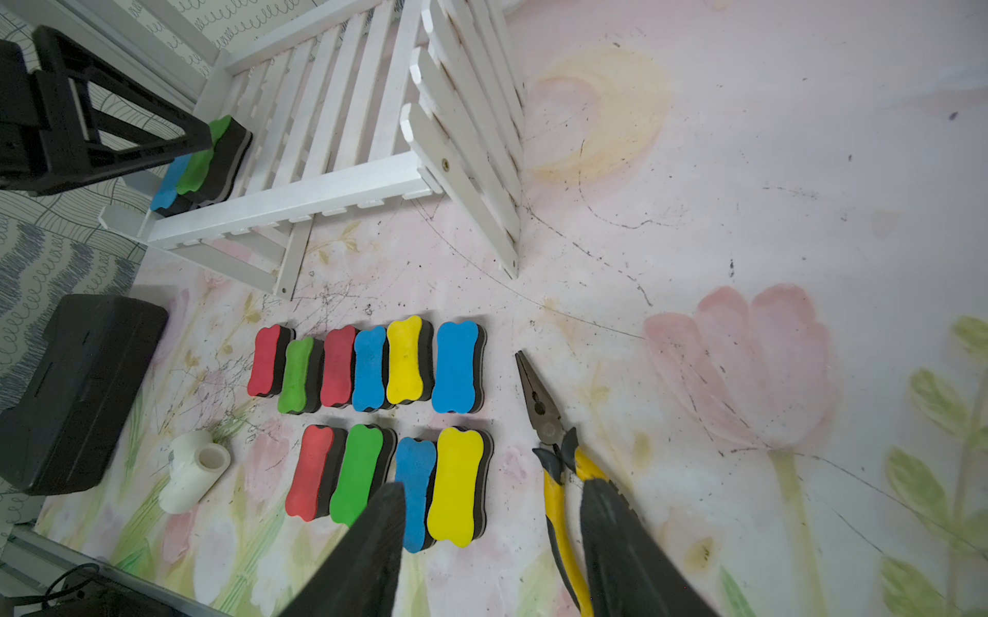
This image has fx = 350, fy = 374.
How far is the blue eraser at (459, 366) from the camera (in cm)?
30.1
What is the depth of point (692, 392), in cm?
23.0
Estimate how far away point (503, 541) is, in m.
0.246
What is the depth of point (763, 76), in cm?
28.0
